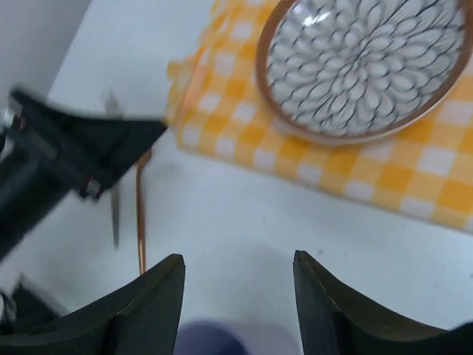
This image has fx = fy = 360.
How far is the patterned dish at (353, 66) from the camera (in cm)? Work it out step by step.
True span ≈ 19.2 cm
Opposite edges: (257, 70), (462, 70)
Apparent span = 462 − 257 = 205 px
Depth = focal length × true span ÷ apparent span = 360 × 19.2 ÷ 205 = 33.7 cm
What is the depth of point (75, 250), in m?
0.490
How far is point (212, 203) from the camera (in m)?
0.412
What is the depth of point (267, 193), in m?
0.386
